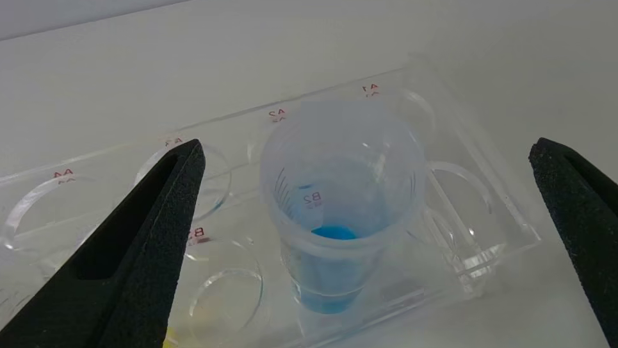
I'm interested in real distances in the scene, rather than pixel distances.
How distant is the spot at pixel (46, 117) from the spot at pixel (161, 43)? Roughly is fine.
0.08 metres

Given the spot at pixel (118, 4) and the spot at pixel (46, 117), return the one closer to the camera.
the spot at pixel (46, 117)

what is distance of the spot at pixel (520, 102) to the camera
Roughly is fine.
0.24 metres

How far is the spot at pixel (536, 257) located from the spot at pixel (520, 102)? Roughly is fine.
0.10 metres

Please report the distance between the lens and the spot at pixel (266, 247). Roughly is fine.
0.20 metres

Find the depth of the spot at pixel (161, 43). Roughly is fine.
0.28 metres

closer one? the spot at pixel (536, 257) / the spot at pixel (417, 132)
the spot at pixel (536, 257)

